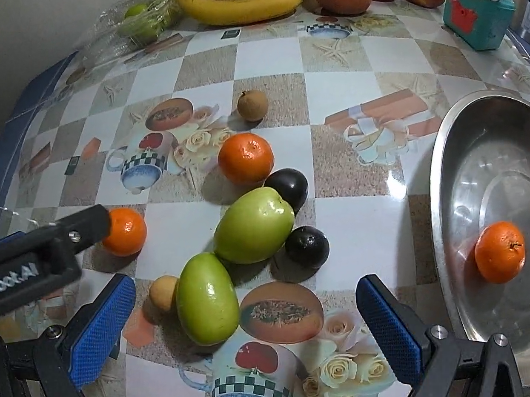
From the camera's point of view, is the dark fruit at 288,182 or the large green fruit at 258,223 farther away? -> the dark fruit
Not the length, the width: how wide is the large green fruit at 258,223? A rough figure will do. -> about 5cm
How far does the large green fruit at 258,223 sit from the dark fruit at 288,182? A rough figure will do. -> about 4cm
